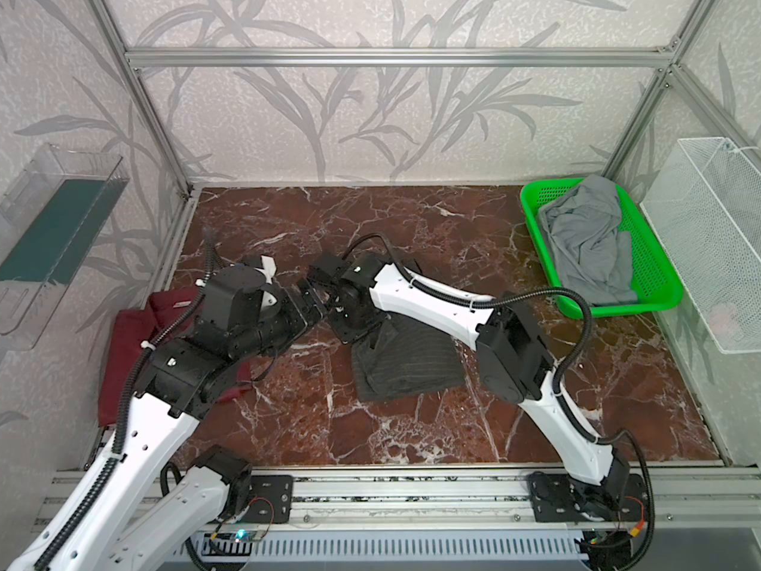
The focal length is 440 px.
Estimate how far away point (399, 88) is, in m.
1.06
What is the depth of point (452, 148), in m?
1.21
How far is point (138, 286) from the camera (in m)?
1.06
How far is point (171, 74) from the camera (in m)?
1.02
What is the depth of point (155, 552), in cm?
52.0
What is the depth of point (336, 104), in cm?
109.8
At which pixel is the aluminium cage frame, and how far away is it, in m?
(133, 61), 0.963 m
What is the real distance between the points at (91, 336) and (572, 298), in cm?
90.6
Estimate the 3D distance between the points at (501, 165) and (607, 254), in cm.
37.4
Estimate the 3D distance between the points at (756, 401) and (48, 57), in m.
1.41
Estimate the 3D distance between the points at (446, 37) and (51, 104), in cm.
78.0
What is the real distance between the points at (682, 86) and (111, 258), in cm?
130.9
